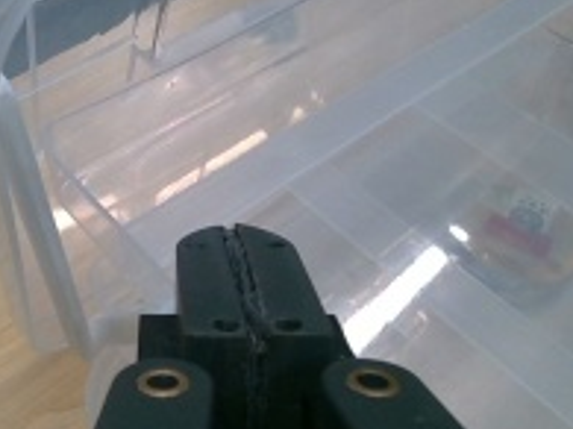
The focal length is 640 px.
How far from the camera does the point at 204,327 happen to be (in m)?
0.08

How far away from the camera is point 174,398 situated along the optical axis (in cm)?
7.0

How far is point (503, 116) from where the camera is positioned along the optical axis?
0.48 metres

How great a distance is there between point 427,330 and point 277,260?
0.912ft

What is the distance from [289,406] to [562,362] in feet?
1.10

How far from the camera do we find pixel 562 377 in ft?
1.22

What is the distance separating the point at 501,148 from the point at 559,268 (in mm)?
92

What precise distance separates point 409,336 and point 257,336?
0.960ft

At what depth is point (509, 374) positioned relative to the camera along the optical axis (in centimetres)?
36.6

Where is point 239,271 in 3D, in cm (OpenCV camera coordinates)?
(-0.8, 1.0, 10.7)

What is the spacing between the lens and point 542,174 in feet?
1.50

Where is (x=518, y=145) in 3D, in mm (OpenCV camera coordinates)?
(152, -46, 467)

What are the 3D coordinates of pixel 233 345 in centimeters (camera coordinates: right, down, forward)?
(-0.7, 1.7, 8.2)

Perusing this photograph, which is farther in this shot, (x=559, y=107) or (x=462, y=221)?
(x=559, y=107)

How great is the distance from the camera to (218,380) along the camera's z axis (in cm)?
8.2

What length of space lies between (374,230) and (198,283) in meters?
0.31

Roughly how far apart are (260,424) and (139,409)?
0.02 m

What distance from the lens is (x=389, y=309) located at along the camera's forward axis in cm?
37.2

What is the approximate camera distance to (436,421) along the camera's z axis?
0.228 feet
